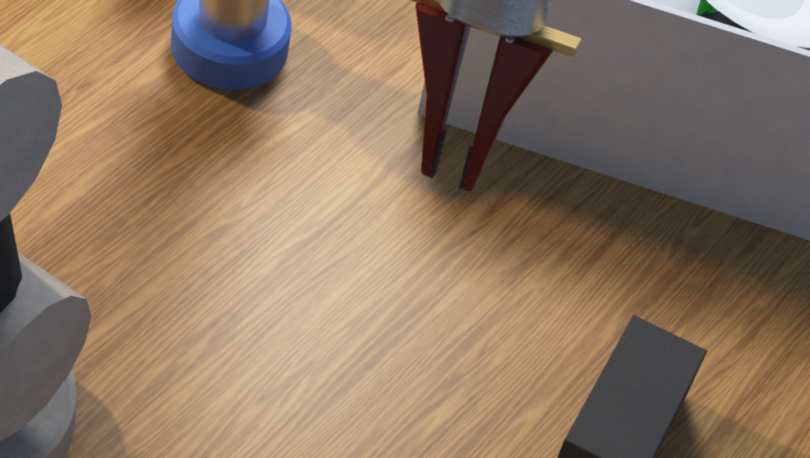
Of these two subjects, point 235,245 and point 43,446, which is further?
point 235,245

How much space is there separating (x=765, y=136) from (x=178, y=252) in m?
0.413

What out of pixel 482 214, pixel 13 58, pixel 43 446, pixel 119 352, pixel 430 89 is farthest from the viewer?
pixel 482 214

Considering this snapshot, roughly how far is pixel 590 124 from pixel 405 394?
253 mm

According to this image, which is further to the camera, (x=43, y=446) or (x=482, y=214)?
(x=482, y=214)

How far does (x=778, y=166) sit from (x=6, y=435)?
570 mm

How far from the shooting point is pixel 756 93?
1.283 m

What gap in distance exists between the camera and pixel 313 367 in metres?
1.241

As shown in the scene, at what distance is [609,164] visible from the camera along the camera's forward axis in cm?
137.6

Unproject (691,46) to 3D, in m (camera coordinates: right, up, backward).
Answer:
(0.192, 0.123, -1.269)

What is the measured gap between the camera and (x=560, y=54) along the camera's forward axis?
1310 millimetres

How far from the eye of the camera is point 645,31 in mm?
1272

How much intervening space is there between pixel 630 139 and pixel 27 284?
19.02 inches

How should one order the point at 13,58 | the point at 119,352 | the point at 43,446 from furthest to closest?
the point at 119,352
the point at 43,446
the point at 13,58

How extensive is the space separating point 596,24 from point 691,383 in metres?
0.254

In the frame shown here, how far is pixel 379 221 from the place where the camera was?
132.6 cm

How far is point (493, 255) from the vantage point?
132.2 centimetres

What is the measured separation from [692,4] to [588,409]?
0.453 metres

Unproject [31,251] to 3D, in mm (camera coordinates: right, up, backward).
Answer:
(-250, -15, -1267)

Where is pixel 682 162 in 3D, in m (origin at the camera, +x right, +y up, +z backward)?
(0.199, 0.048, -1.353)

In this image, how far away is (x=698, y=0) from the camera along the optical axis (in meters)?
1.512

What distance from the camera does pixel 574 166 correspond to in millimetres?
1386
